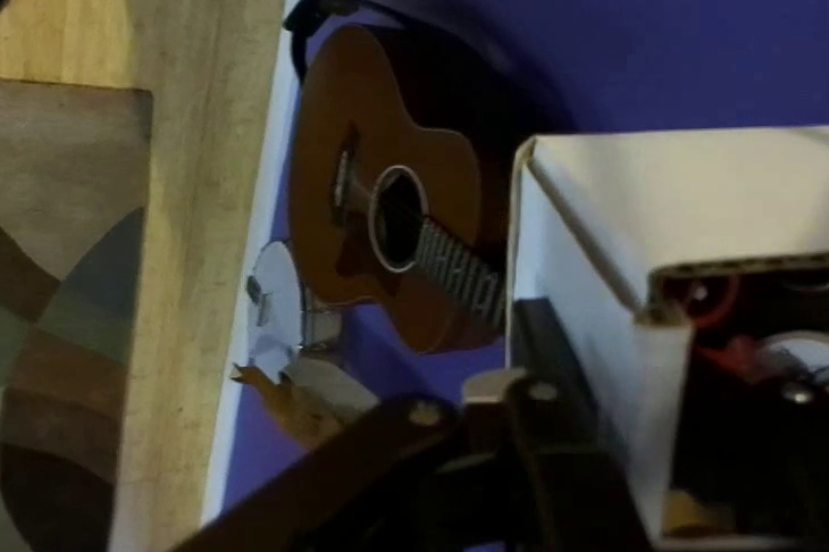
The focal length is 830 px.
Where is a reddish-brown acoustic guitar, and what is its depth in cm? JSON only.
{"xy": [413, 123], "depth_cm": 88.2}
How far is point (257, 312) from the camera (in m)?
1.44
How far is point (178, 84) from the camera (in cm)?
157.5
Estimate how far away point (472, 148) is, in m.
0.81
